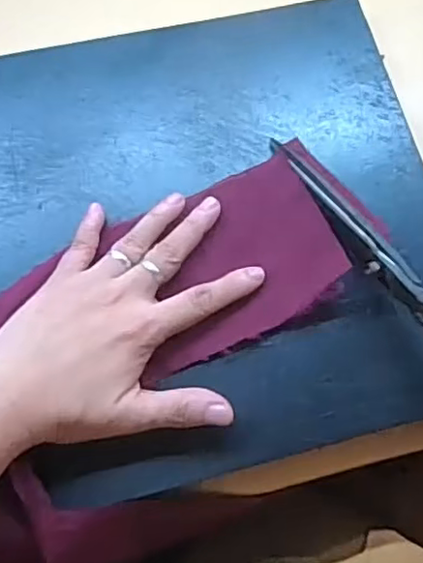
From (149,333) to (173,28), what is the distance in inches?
8.57

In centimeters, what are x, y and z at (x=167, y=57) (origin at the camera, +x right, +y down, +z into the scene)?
(-3.0, -15.5, 41.8)

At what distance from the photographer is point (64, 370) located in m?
0.329

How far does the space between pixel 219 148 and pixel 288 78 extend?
0.071 m

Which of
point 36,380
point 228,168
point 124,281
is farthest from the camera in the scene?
point 228,168

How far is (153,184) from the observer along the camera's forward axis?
39.8 cm

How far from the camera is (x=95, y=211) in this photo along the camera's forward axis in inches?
15.13

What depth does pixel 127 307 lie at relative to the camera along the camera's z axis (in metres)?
0.350

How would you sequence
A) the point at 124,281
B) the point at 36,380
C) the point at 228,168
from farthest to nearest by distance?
the point at 228,168, the point at 124,281, the point at 36,380

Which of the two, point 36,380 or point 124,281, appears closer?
point 36,380

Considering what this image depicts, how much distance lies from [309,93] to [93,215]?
0.166 meters

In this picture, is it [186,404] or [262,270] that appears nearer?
[186,404]

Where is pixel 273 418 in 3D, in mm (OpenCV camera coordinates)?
(35, 76, 358)

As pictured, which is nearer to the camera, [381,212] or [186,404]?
[186,404]

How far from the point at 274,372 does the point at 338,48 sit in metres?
0.227

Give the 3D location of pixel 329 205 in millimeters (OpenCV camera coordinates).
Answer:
(71, -46, 369)

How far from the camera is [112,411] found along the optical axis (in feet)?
1.099

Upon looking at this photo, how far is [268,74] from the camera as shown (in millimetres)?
415

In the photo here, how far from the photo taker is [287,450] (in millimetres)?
356

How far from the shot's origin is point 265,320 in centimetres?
36.8

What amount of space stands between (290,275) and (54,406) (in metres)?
0.151

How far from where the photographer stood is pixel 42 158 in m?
0.403

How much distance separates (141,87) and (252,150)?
8.7 cm
